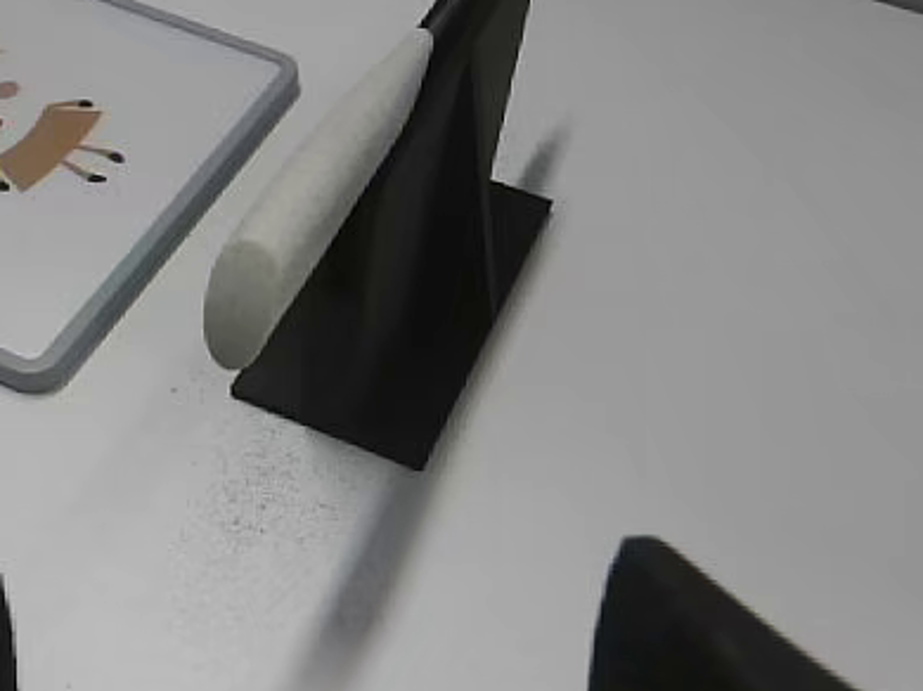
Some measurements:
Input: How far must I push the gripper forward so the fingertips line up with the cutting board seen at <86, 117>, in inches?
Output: 16.5 in
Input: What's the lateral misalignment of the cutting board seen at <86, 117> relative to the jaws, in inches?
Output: 3.6 in to the left
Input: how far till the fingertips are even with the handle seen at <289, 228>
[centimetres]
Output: 16.8 cm
